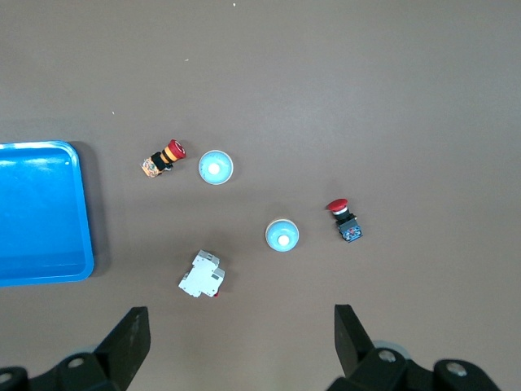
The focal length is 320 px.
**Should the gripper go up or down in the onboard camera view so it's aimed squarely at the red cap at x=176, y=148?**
Up.

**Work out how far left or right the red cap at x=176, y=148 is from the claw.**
Left by 138 millimetres.

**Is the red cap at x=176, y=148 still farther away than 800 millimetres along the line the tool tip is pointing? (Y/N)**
N.

